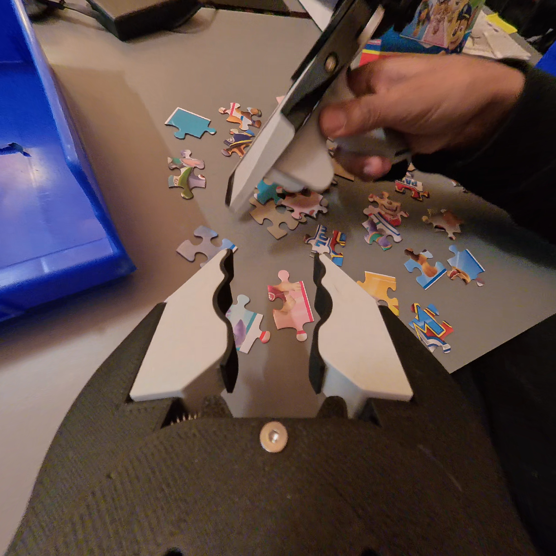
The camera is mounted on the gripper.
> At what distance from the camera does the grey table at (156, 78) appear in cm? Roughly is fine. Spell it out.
Twenty-seven centimetres
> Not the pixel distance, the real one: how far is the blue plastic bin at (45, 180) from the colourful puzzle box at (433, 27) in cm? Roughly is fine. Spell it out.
Fifty-four centimetres
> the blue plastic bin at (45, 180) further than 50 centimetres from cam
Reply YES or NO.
NO
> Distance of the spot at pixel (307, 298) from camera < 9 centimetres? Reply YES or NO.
NO
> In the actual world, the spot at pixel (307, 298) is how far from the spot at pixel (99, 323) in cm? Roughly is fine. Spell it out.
Sixteen centimetres
